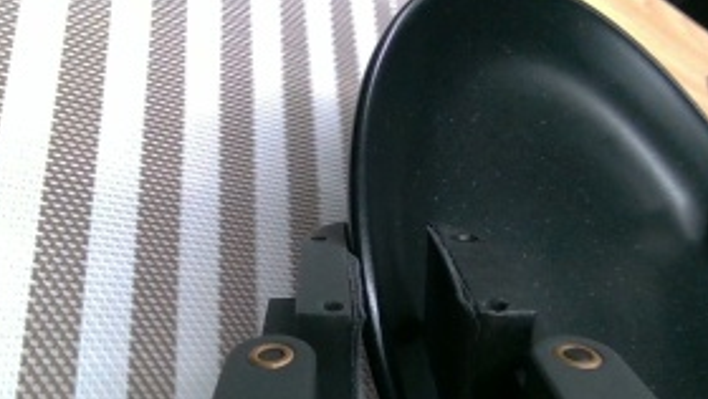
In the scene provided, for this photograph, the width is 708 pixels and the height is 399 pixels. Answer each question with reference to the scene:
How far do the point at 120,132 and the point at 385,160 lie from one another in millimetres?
74

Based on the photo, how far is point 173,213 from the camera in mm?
148

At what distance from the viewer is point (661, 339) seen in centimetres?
18.7

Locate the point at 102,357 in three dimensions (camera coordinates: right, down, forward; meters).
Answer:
(-0.058, 0.037, 0.123)

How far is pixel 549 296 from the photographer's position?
0.173m

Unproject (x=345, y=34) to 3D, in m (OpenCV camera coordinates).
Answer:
(-0.004, -0.064, 0.220)

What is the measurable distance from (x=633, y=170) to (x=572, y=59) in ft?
0.162

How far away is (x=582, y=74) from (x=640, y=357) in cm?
10.4

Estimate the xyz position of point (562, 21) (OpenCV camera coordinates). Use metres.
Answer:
(0.074, -0.063, 0.201)

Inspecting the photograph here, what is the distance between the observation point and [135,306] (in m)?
0.132

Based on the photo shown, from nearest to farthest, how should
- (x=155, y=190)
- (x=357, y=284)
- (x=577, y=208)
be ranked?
(x=357, y=284) < (x=155, y=190) < (x=577, y=208)

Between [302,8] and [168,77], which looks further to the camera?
[302,8]

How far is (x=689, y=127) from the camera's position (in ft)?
0.710

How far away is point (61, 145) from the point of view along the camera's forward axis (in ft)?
0.452

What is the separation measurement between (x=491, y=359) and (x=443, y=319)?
0.58 inches

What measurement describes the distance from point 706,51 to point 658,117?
1.182ft

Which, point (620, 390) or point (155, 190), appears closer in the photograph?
point (620, 390)

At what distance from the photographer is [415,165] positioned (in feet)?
0.501

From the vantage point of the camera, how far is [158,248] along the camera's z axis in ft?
0.463

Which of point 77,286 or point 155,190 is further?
point 155,190

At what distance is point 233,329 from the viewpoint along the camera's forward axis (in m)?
0.144

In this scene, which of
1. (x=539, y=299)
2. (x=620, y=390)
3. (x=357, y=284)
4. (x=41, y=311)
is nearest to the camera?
(x=620, y=390)

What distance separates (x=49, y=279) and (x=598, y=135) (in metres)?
0.189
